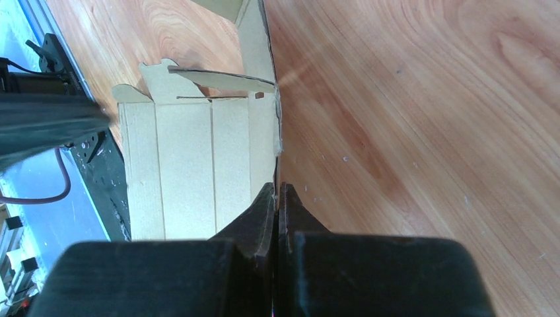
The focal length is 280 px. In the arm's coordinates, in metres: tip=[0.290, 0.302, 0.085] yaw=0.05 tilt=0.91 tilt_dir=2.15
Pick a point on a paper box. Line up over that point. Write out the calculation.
Paper box: at (203, 143)
Going straight down, the gripper lands at: (322, 170)
Offset right in the image ≈ -0.120 m
Offset up in the image ≈ 0.016 m
Image right, in the arm's axes = (cos(yaw), sin(yaw)) = (cos(0.05), sin(0.05)) = (0.999, 0.050)
Image up, in the arm's axes = (-sin(yaw), cos(yaw)) = (-0.050, 0.999)
Move = offset right × image right + offset up × image up = -0.120 × (0.999, 0.050) + 0.016 × (-0.050, 0.999) = (-0.121, 0.010) m
Target = tip + move = (0.290, 0.302) + (-0.121, 0.010) = (0.169, 0.312) m
Distance to move = √((-0.121)² + 0.010²) = 0.121 m
Lined up before the move (within 0.02 m)? 0.121 ≥ 0.02, so no
